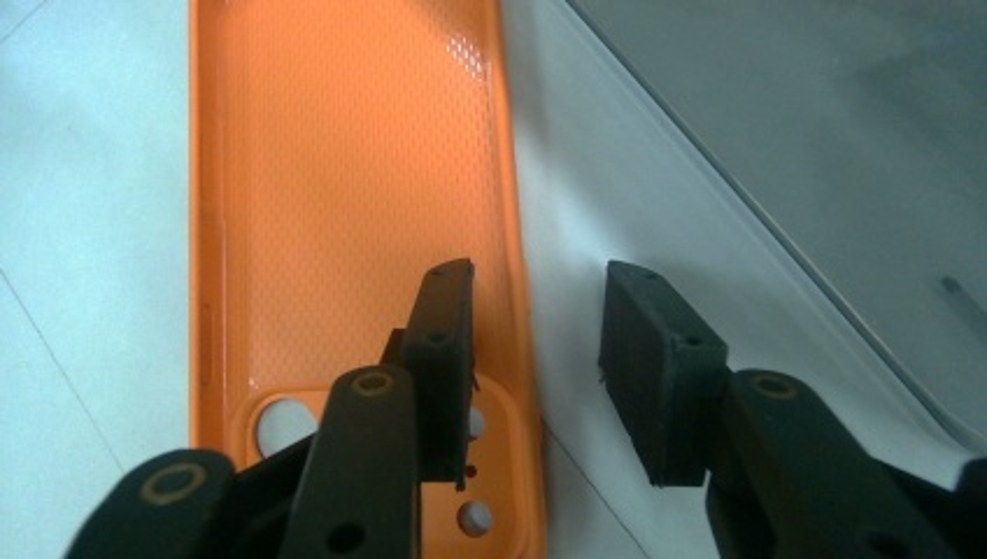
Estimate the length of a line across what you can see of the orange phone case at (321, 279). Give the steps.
True size ≈ 7.8 cm
Opposite edges: (191, 280), (524, 278)
Size in pixels = sqrt((524 - 191)^2 + (280 - 278)^2) = 333 px
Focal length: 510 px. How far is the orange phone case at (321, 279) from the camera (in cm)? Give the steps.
Depth = focal length * true size / size in pixels = 510 * 7.8 / 333 = 11.9 cm
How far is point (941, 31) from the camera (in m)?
0.105
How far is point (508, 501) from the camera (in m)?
0.108
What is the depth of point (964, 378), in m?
0.100
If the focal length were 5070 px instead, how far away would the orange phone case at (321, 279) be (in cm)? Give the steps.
Depth = focal length * true size / size in pixels = 5070 * 7.8 / 333 = 118.8 cm
